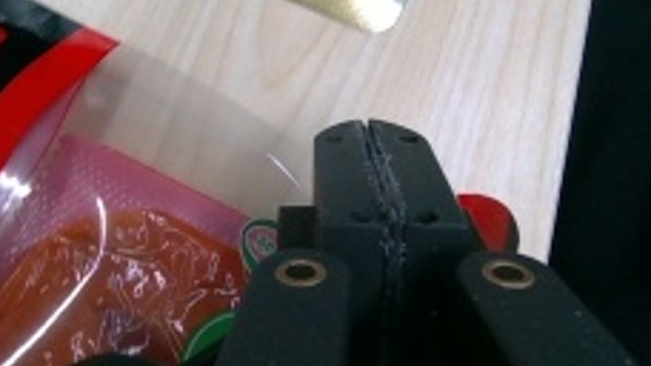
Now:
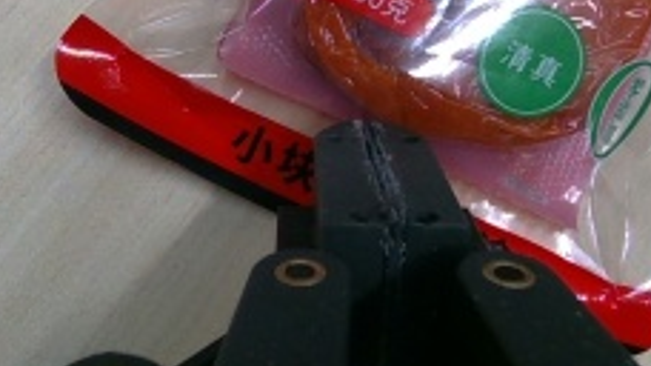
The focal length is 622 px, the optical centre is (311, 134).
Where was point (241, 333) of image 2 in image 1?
on the gripper
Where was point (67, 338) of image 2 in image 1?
out of view
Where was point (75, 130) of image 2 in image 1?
out of view
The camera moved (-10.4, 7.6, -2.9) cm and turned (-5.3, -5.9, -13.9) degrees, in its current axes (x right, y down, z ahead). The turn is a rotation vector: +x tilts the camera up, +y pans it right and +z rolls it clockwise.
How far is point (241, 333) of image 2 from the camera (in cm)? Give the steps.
Match in image 1: it moves with the camera, so can't triangulate
Estimated depth: about 6.0 cm
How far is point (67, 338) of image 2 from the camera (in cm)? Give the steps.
Match in image 1: out of view, so can't triangulate
Estimated depth: about 10.3 cm
